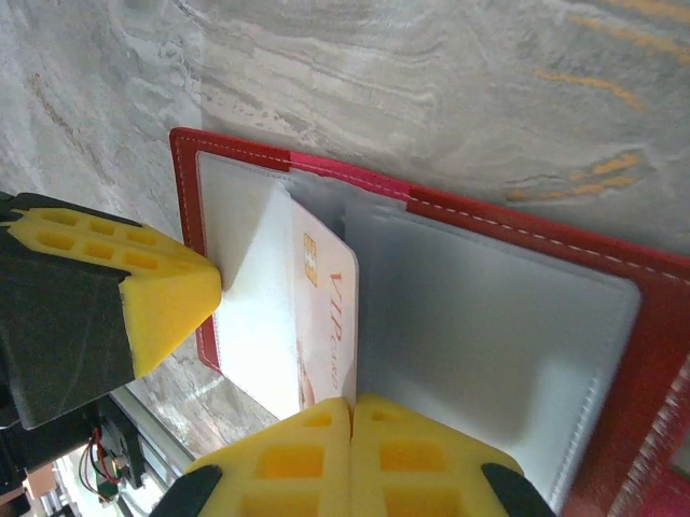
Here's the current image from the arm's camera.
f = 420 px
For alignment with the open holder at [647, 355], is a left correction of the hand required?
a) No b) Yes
a)
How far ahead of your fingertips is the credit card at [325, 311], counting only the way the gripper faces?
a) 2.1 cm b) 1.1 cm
a)
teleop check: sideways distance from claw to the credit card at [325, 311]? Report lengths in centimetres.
0.6 cm to the left
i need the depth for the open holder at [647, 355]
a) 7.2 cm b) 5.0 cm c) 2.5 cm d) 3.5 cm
a)
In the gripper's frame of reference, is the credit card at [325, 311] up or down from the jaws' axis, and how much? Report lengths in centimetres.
1.4 cm up
